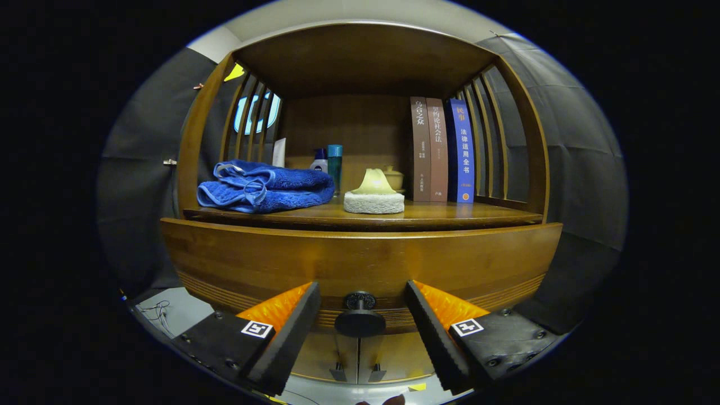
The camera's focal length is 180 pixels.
* **depth to point x=306, y=315:** 98 mm
* **the little lidded pot z-depth:** 416 mm
* **closer: the folded blue towel or point x=372, y=139:** the folded blue towel
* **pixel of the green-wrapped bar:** green-wrapped bar not visible
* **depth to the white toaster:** not visible
* **estimated depth of the round dark knob:** 107 mm
